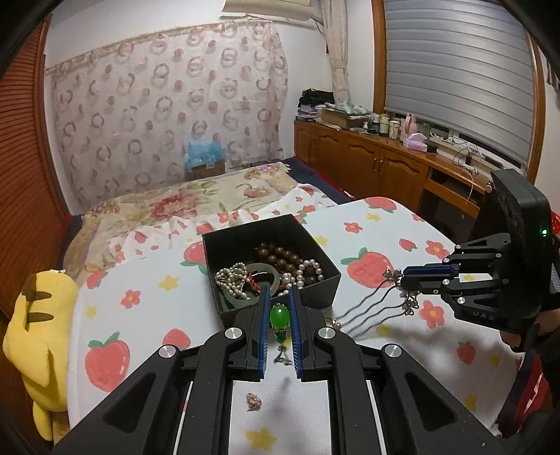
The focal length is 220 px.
what depth is pixel column 280, row 209 at
Spell it out.
Answer:
ninety-two centimetres
Less than 300 centimetres between the lens and pixel column 426, row 134? (Y/N)
Answer:
Y
Tell which is farther away: pixel column 187, row 242 or pixel column 199, row 186.
Answer:
pixel column 199, row 186
how far away is pixel column 266, row 259 from the camera in this shot
Spell it out.
Answer:
twenty-nine centimetres
Tell me the distance from the viewpoint to pixel column 104, row 185. Spell it out.
Answer:
one hundred forty-eight centimetres
For this image, is pixel column 139, row 348 less than 47 centimetres away from the camera? (Y/N)
Answer:
Y
